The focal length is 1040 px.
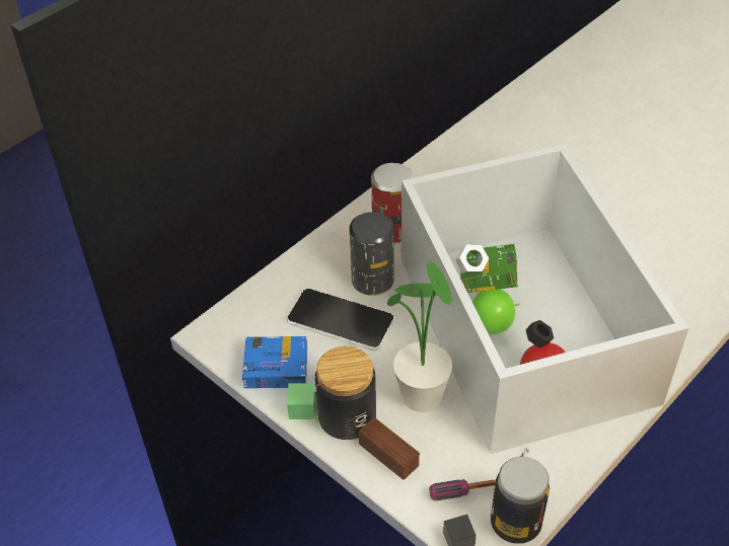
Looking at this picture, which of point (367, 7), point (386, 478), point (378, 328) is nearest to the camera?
point (386, 478)

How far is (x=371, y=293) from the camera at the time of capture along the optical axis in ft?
5.24

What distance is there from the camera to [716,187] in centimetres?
175.4

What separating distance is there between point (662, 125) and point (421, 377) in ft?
2.51

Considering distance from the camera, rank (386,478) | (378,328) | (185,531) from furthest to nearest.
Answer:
(185,531)
(378,328)
(386,478)

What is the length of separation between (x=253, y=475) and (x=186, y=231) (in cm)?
80.8

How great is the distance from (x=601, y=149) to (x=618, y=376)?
58.6 cm

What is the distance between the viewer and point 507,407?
4.387 ft

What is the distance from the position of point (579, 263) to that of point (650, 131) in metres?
0.40

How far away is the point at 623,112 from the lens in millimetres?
1893

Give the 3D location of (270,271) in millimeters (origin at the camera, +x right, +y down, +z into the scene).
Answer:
(-148, -2, 1644)

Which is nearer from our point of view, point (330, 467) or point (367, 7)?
point (330, 467)

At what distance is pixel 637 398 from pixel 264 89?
755 millimetres

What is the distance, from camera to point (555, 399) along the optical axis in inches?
53.48

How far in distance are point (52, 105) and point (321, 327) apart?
49.3 centimetres

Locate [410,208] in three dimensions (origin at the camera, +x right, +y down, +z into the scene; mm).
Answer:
(66, -94, 1521)

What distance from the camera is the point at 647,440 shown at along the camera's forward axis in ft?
8.13

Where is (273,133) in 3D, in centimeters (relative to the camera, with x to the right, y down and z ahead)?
(-15.3, -23.5, 175.6)

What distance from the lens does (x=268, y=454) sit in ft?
7.64

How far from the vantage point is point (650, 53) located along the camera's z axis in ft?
6.61

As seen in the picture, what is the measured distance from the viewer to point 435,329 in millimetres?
1544

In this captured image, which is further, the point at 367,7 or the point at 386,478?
the point at 367,7
